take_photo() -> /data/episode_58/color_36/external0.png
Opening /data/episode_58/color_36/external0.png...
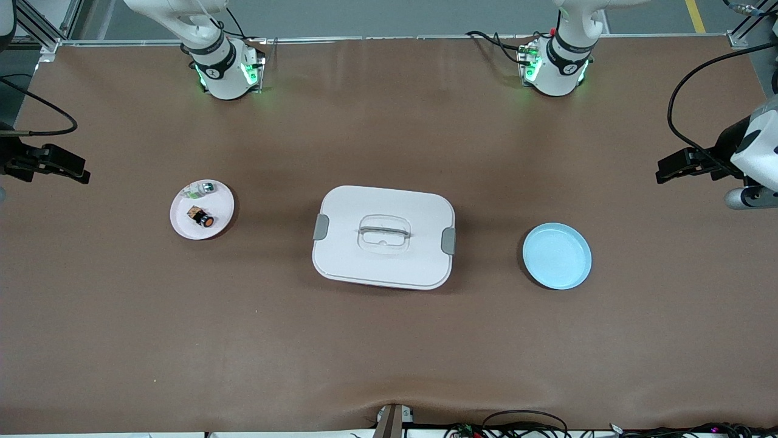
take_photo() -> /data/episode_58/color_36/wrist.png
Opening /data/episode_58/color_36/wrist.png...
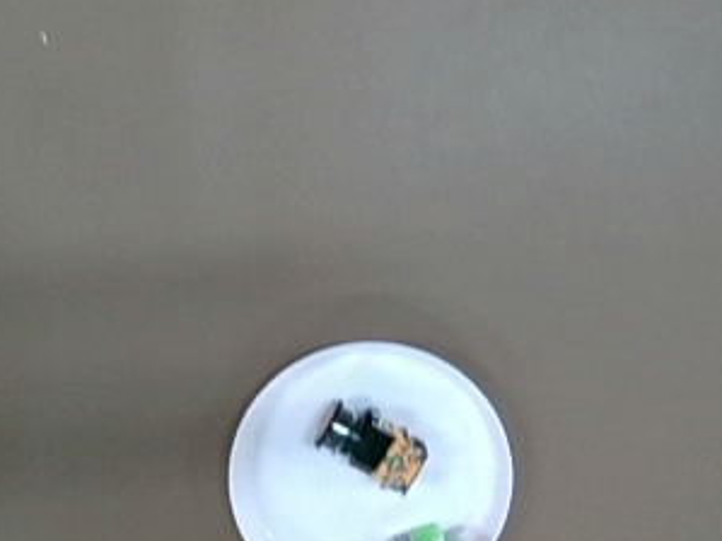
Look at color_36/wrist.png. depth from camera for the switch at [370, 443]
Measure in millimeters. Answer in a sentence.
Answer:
It's 587 millimeters away.
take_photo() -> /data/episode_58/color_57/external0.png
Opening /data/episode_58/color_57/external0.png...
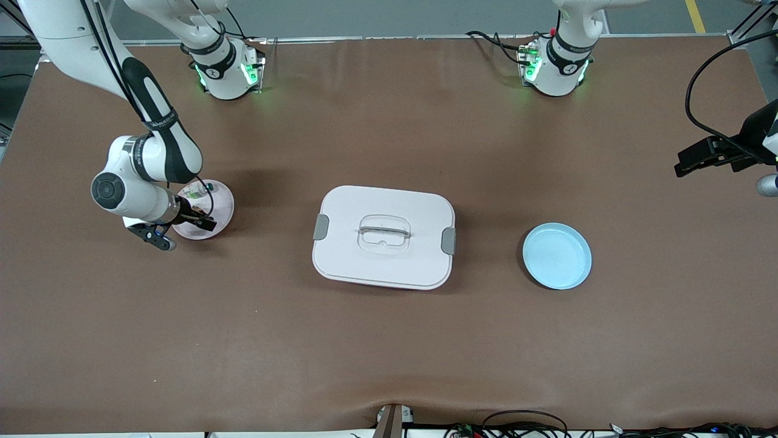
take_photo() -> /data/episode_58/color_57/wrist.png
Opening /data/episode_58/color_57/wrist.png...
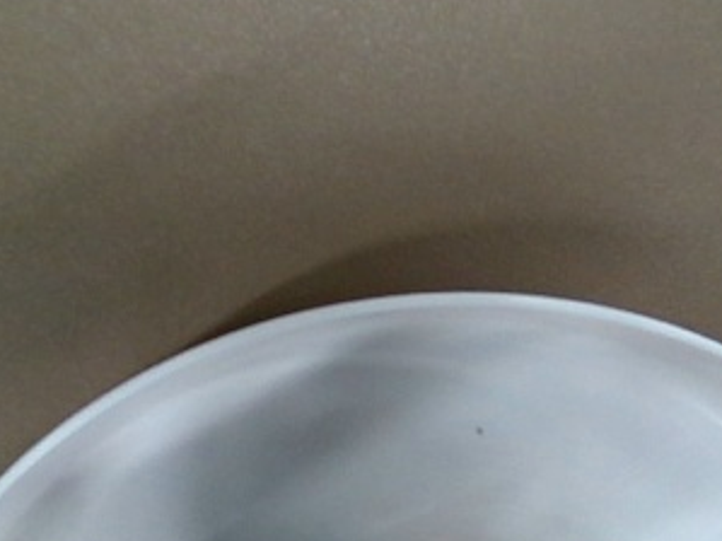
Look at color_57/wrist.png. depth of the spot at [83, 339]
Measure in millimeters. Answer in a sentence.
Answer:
The spot at [83, 339] sits about 150 millimeters away.
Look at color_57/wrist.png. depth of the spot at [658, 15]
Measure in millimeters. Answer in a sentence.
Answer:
The camera is 140 millimeters from the spot at [658, 15].
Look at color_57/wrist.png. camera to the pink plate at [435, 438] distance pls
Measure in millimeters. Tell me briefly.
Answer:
Roughly 149 millimeters from the viewpoint.
